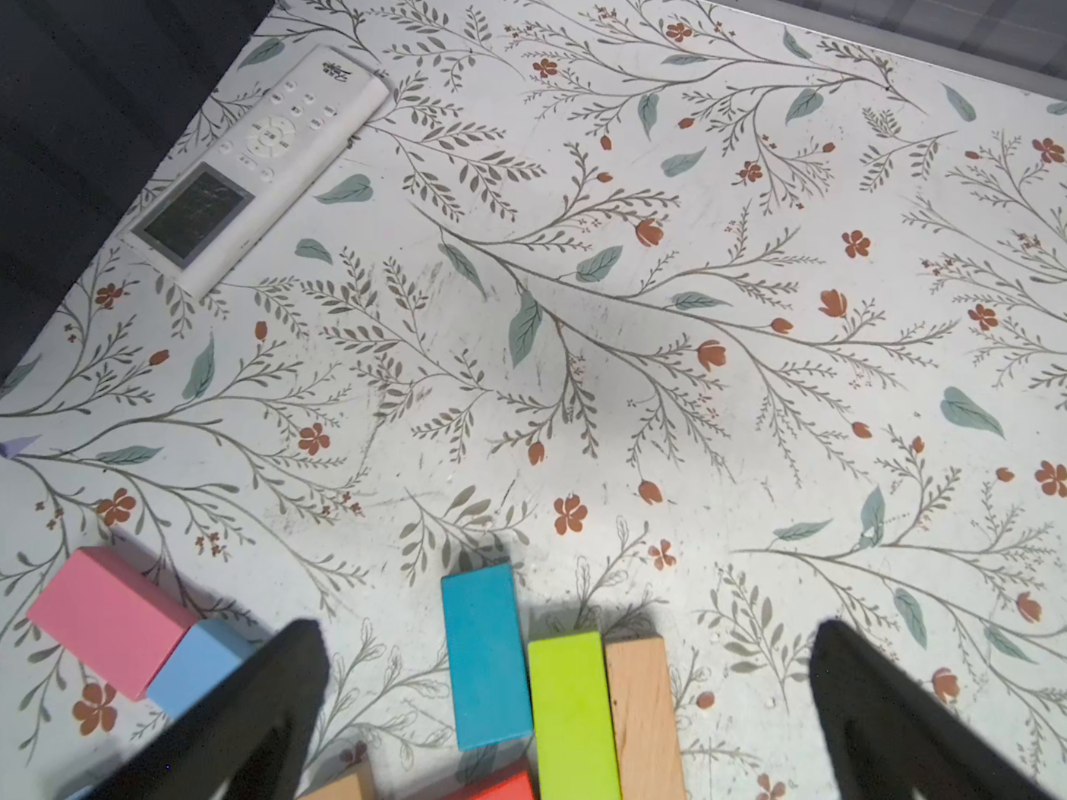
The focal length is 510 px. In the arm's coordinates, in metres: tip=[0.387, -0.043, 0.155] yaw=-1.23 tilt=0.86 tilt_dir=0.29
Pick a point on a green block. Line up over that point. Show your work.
Green block: pixel (573, 737)
Going straight down, the gripper lands at: (550, 605)
Error right in the image: about 0.009 m
Error up in the image: about -0.044 m
Image right, in the arm's axes = (cos(yaw), sin(yaw)) = (cos(-1.23), sin(-1.23)) = (0.334, -0.942)
Image up, in the arm's axes = (-sin(yaw), cos(yaw)) = (0.942, 0.334)
Move = error right * image right + error up * image up = 0.009 * (0.334, -0.942) + (-0.044) * (0.942, 0.334) = (-0.038, -0.023) m
Target = tip + move = (0.387, -0.043) + (-0.038, -0.023) = (0.349, -0.066) m
Distance to move = sqrt((-0.038)^2 + (-0.023)^2) = 0.044 m
Lined up before the move (within 0.02 m)? 0.044 >= 0.02, so no
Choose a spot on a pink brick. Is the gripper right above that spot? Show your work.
Pink brick: pixel (102, 610)
Going straight down, the gripper lands at: (550, 605)
Error right in the image: about -0.182 m
Error up in the image: about 0.000 m
Image right, in the arm's axes = (cos(yaw), sin(yaw)) = (cos(-1.23), sin(-1.23)) = (0.334, -0.942)
Image up, in the arm's axes = (-sin(yaw), cos(yaw)) = (0.942, 0.334)
Move = error right * image right + error up * image up = -0.182 * (0.334, -0.942) + 0.000 * (0.942, 0.334) = (-0.061, 0.171) m
Target = tip + move = (0.387, -0.043) + (-0.061, 0.171) = (0.326, 0.128) m
Distance to move = sqrt((-0.061)^2 + 0.171^2) = 0.182 m
Lined up (within 0.02 m)? 0.182 >= 0.02, so no
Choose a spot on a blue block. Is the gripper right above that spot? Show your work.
Blue block: pixel (482, 619)
Going straight down, the gripper lands at: (550, 605)
Error right in the image: about -0.028 m
Error up in the image: about -0.005 m
Image right, in the arm's axes = (cos(yaw), sin(yaw)) = (cos(-1.23), sin(-1.23)) = (0.334, -0.942)
Image up, in the arm's axes = (-sin(yaw), cos(yaw)) = (0.942, 0.334)
Move = error right * image right + error up * image up = -0.028 * (0.334, -0.942) + (-0.005) * (0.942, 0.334) = (-0.014, 0.025) m
Target = tip + move = (0.387, -0.043) + (-0.014, 0.025) = (0.373, -0.018) m
Distance to move = sqrt((-0.014)^2 + 0.025^2) = 0.029 m
Lined up (within 0.02 m)? 0.029 >= 0.02, so no
